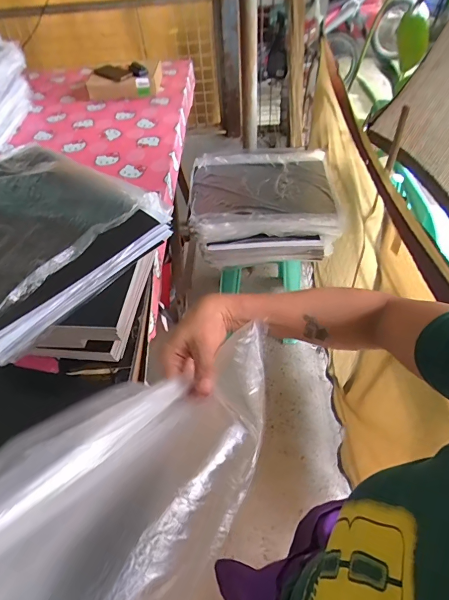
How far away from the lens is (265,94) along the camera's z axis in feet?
6.89

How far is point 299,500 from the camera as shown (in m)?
1.38

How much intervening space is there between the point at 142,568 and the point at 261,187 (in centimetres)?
135.3

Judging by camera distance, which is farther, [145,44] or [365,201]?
[145,44]

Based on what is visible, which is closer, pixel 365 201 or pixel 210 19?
pixel 365 201

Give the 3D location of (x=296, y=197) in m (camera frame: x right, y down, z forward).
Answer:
(0.270, -0.383, 1.354)

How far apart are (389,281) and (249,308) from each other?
0.65 m

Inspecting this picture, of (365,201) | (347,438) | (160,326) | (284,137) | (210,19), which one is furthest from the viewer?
(284,137)

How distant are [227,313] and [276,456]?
3.985ft

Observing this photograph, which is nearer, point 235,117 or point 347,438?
point 347,438

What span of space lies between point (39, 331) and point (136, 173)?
0.71 metres

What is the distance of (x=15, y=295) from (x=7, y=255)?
11.7 centimetres

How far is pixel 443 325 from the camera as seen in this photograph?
32.8 centimetres

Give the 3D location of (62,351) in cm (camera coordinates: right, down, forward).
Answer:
(-31.0, 9.8, 69.5)

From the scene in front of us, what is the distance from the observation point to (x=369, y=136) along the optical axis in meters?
1.12

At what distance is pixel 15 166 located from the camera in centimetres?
88.7

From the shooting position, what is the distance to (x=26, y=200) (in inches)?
30.01

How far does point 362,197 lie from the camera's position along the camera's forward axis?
104.2 centimetres

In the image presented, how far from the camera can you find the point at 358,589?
233 millimetres

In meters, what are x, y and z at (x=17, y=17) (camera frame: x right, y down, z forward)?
(-0.955, -1.302, 1.675)

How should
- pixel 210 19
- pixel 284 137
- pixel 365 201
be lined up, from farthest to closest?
pixel 284 137, pixel 210 19, pixel 365 201

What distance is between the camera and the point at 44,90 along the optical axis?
5.574 feet

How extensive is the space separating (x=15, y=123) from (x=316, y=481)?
71.64 inches
